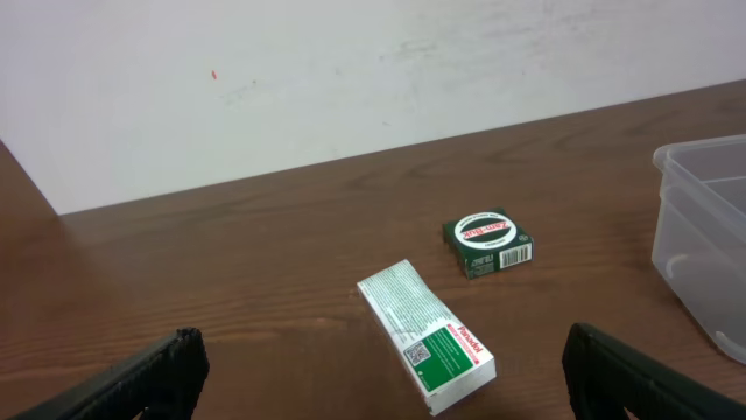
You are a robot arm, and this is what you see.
> Report the distance the green Zam-Buk box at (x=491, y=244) lies ahead of the fingertips along the gripper's heading. [millimeters]
217
> Exercise: find the lateral displacement from the fingertips to the green Zam-Buk box. [millimeters] Count left as positive.
-103
> How far across, left or right, is the container at (x=701, y=232) from the jaws (millimeters)? Use signs: + is left.
-210
> What's the distance to the container at (x=701, y=232) from the camera position (millimeters)?
241
